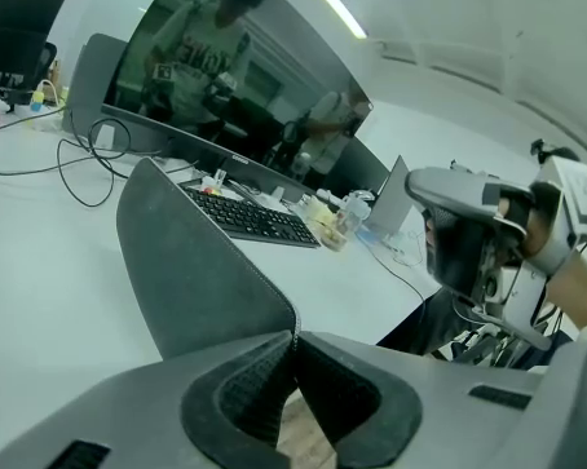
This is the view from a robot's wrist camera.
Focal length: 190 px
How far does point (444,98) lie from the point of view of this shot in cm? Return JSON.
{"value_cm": 218.3}
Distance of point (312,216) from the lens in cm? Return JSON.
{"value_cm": 76.9}
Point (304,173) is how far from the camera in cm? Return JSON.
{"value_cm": 58.6}
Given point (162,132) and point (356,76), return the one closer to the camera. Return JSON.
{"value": "point (162,132)"}
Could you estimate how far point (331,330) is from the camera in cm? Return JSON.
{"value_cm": 27.4}
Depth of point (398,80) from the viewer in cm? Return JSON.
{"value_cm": 265.7}
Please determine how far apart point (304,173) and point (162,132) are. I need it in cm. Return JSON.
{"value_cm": 39.7}
